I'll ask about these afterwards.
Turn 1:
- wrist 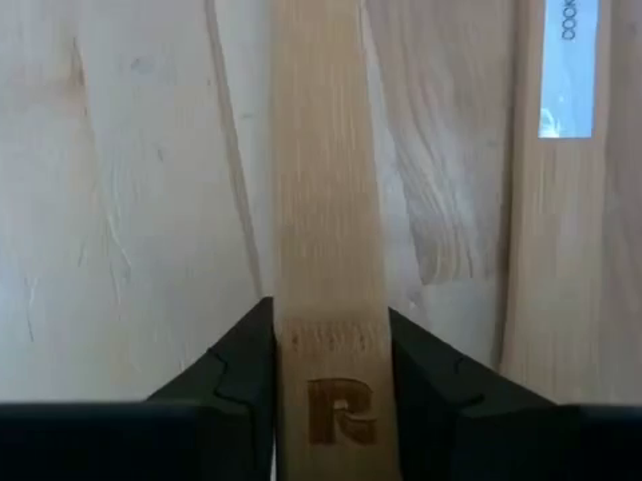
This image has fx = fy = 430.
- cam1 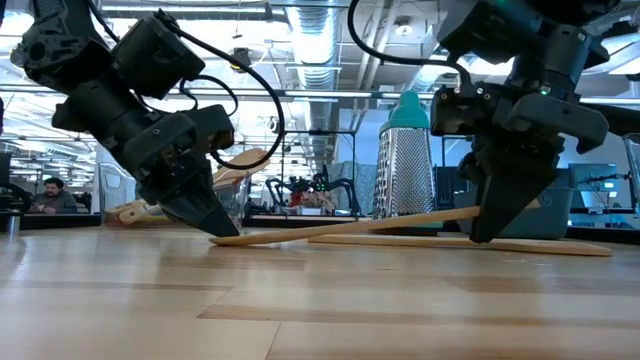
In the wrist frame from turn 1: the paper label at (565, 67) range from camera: 12cm.
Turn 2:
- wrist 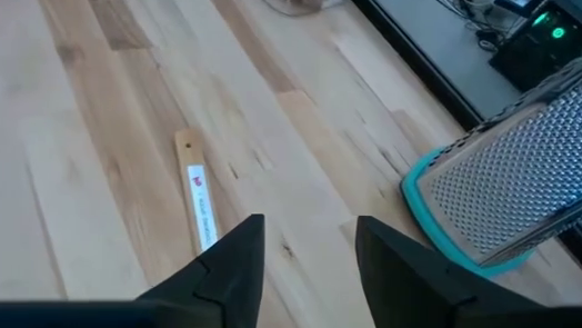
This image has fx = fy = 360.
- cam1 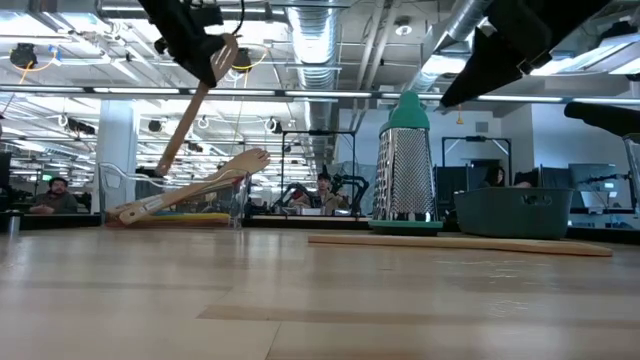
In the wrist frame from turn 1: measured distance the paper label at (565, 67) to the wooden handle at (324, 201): 8cm.
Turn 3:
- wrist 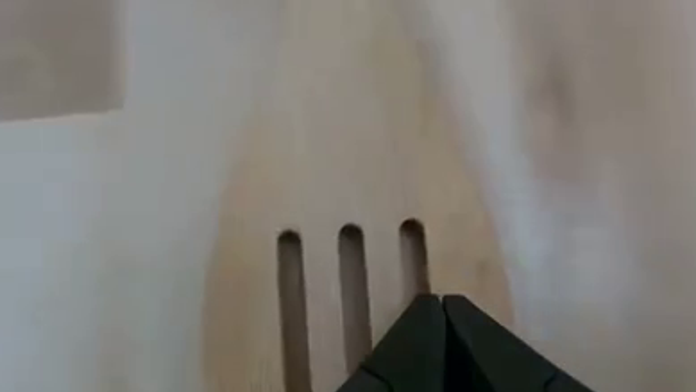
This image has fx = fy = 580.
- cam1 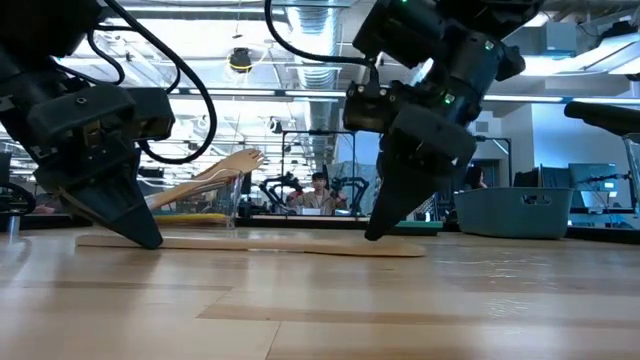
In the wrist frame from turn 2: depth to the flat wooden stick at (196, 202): 27cm.
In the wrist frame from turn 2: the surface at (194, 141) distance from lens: 30cm.
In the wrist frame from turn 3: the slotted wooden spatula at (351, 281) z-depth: 11cm.
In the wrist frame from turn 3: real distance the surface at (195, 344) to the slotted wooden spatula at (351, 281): 3cm.
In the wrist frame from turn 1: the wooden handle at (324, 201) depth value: 9cm.
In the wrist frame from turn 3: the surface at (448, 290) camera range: 10cm.
